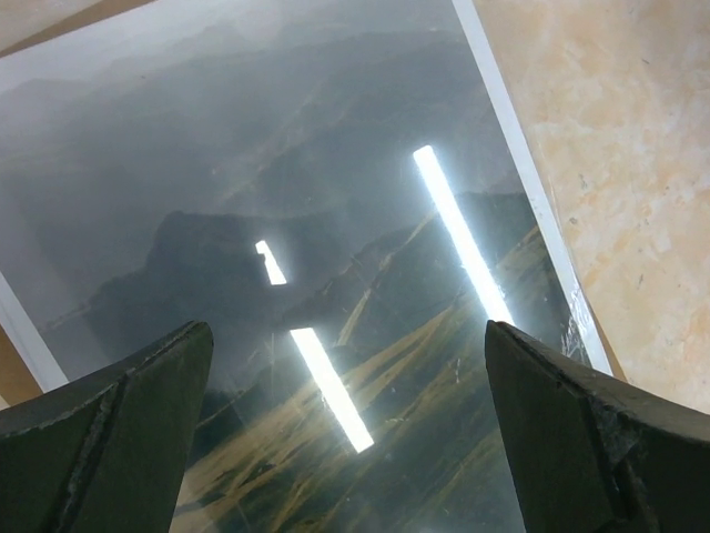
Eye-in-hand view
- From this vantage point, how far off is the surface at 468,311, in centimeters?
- Depth: 29.2 centimeters.
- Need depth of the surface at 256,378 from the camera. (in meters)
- About 0.262 meters from the camera.
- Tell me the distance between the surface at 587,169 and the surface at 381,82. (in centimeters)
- About 14.8 centimeters.
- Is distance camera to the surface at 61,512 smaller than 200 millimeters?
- Yep
